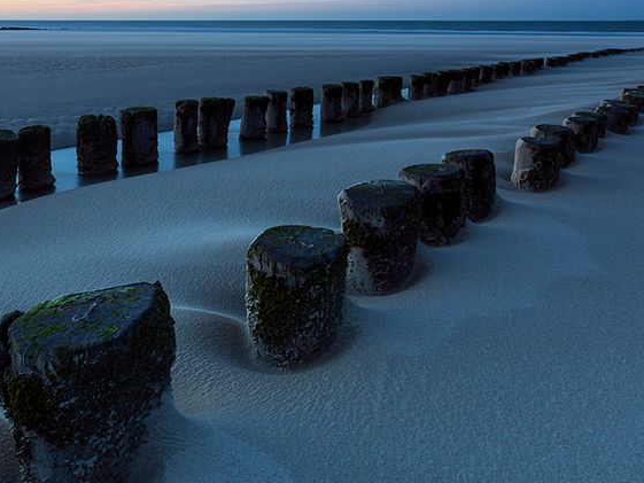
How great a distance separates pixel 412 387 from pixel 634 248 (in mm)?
2095

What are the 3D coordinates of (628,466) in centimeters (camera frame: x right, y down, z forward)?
(94, 69, 209)

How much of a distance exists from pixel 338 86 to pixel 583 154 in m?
6.46

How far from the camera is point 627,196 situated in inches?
198

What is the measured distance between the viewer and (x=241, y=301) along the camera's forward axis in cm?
342

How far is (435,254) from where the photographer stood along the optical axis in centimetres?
367

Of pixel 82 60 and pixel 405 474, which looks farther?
pixel 82 60

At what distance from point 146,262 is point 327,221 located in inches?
52.2

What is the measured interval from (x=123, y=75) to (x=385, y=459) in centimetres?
1781

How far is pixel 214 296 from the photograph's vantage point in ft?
11.2

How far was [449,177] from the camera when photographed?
12.2ft

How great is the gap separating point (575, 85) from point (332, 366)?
14.2 meters

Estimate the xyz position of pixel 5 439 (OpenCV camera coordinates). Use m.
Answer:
(-1.07, 0.67, 2.29)

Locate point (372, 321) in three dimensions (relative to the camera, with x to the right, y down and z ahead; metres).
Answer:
(0.22, 0.35, 2.94)

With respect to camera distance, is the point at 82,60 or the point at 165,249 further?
the point at 82,60

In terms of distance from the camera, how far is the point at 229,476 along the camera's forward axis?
2.09 meters

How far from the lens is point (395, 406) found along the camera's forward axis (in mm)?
2418

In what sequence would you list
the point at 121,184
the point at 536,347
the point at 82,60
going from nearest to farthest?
the point at 536,347 → the point at 121,184 → the point at 82,60

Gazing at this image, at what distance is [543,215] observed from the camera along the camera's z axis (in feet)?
14.7

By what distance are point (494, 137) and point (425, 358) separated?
15.3 ft

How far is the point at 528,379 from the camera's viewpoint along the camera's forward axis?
258cm

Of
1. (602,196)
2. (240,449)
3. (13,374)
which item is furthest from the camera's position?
(602,196)

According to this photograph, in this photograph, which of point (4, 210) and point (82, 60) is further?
point (82, 60)
